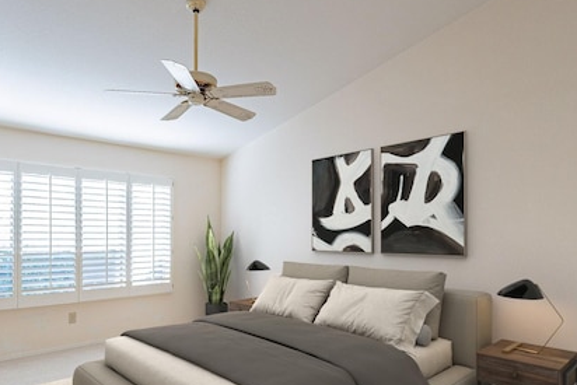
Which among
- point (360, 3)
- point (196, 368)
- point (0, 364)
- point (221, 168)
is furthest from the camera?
point (221, 168)

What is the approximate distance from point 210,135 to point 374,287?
112 inches

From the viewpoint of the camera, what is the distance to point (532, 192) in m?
3.23

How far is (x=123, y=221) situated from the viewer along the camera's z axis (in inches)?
197

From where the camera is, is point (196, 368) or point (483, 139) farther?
point (483, 139)

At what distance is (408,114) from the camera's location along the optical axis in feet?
13.1

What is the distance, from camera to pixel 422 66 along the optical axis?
154 inches

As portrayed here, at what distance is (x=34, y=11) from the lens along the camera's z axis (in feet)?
8.93

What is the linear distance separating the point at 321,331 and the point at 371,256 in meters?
1.40

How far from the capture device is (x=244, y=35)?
3338 mm

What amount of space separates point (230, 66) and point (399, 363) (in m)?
2.74

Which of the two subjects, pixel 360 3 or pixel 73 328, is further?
pixel 73 328

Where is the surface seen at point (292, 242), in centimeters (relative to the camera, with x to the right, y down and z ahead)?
(3, 63, 493)

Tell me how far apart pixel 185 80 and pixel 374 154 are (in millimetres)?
2313

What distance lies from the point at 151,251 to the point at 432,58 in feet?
12.8

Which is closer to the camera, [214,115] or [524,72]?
[524,72]

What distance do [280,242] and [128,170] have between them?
2.15 meters

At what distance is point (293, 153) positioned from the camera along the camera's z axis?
16.3 ft

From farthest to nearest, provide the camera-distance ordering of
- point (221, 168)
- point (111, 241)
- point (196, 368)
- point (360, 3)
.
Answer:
1. point (221, 168)
2. point (111, 241)
3. point (360, 3)
4. point (196, 368)

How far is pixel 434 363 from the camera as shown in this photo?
289cm

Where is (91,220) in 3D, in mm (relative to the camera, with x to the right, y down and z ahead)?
(-2354, 343, 4720)

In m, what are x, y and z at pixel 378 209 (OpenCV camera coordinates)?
(0.89, 0.18, 4.13)

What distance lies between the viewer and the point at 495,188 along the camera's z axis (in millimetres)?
3423
